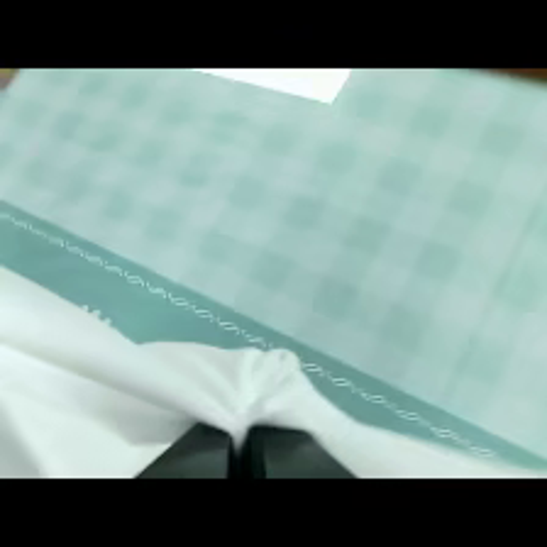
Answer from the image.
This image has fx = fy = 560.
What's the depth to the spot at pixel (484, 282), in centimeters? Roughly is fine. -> Somewhere near 54 centimeters.
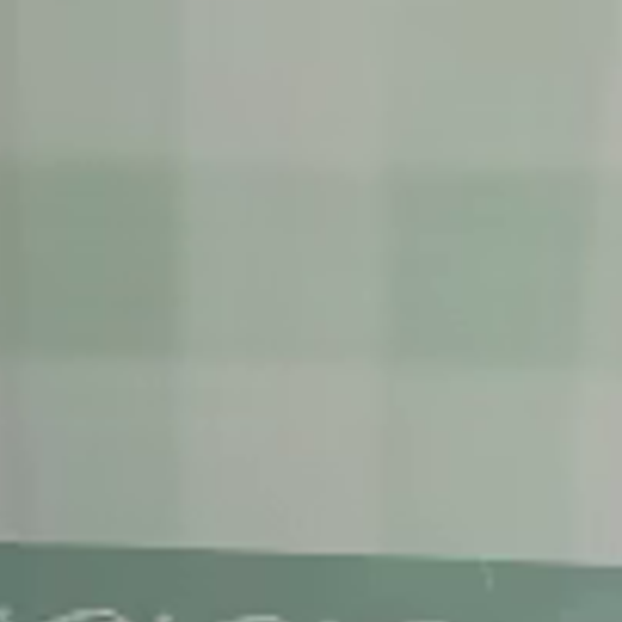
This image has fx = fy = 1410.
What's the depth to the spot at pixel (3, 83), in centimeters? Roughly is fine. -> Somewhere near 29 centimeters.
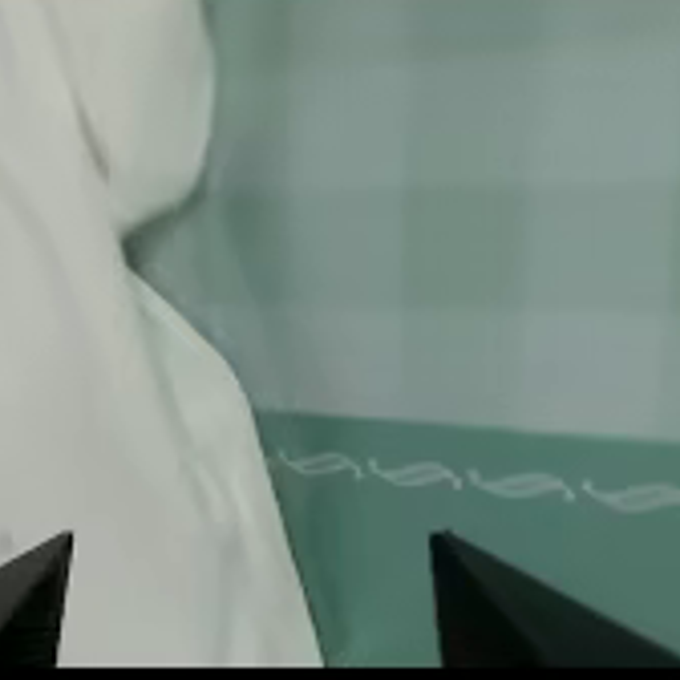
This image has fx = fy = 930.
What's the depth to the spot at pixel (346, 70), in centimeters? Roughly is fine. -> Somewhere near 31 centimeters.
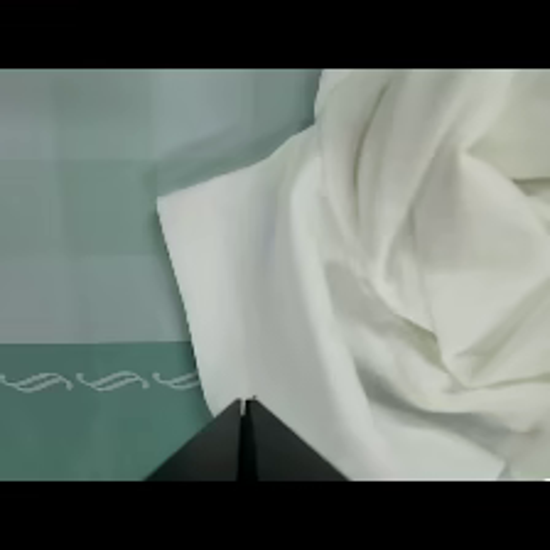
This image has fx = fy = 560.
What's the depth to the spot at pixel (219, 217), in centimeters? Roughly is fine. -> Somewhere near 25 centimeters.
